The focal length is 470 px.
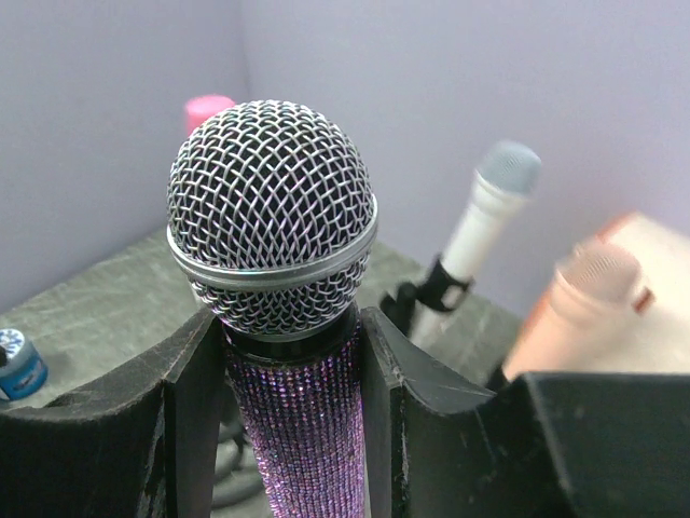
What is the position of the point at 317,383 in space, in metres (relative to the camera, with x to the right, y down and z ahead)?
(-0.007, 0.032, 0.120)

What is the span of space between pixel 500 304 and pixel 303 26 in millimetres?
522

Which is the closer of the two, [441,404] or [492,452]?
[492,452]

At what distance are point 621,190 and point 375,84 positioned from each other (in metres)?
0.35

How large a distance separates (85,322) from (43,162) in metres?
0.24

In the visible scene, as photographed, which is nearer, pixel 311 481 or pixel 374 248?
pixel 311 481

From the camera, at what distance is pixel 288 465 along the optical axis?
0.14 metres

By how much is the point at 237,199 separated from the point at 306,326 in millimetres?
34

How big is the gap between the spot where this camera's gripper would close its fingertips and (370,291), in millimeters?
587

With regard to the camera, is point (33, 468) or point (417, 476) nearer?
point (33, 468)

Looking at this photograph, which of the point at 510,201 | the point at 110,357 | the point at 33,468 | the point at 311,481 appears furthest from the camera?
the point at 110,357

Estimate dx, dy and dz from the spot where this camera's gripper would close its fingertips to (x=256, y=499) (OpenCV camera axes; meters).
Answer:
(-0.081, 0.238, 0.345)

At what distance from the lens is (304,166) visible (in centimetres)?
9.5

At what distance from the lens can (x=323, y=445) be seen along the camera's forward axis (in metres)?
0.14

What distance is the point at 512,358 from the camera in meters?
0.39

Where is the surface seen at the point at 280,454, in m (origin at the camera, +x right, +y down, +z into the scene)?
(-0.019, 0.058, 0.137)

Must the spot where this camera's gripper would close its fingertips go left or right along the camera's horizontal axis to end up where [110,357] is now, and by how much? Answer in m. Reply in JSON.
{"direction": "left", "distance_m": 0.304}

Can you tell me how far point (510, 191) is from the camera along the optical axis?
391 millimetres

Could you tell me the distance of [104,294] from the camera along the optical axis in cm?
70.9

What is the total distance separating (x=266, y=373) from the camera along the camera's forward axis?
117 millimetres

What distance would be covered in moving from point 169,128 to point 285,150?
77.8cm

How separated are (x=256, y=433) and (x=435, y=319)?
371 mm

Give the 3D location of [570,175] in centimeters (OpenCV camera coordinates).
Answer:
(26.2, -9.8, 56.0)

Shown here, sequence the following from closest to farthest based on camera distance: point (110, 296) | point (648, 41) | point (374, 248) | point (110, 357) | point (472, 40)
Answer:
point (648, 41)
point (472, 40)
point (110, 357)
point (110, 296)
point (374, 248)

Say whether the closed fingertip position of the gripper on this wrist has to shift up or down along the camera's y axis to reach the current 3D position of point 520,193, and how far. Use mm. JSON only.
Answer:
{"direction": "up", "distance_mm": 72}

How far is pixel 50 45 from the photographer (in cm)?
59.0

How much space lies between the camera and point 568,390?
0.115 ft
